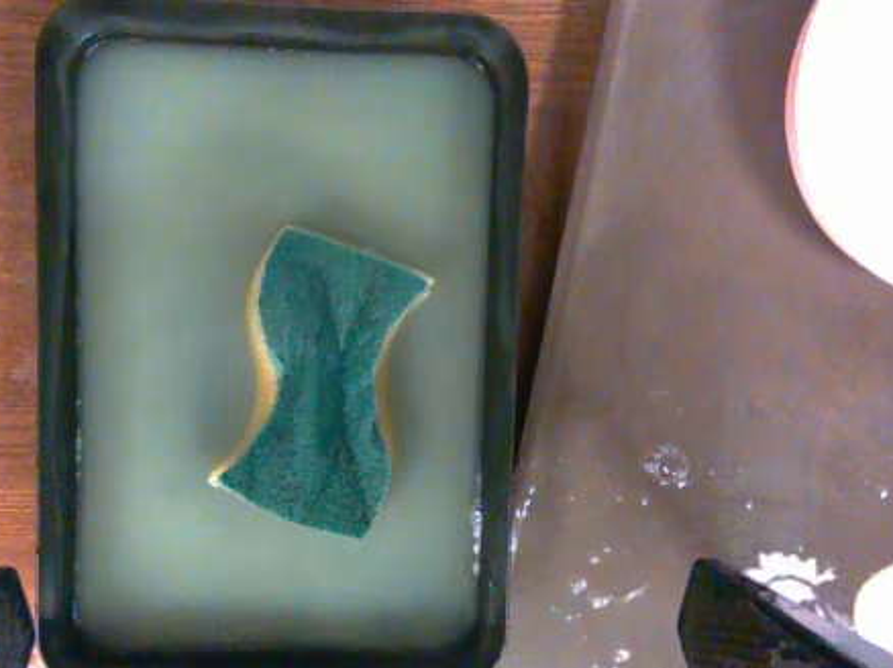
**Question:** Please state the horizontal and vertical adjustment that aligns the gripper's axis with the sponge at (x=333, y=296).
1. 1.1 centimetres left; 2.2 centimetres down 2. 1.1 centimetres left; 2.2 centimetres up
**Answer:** 1

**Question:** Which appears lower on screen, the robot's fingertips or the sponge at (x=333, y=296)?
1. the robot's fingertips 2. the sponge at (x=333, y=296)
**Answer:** 1

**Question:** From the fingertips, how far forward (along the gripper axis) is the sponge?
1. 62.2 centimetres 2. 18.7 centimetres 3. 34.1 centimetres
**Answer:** 2

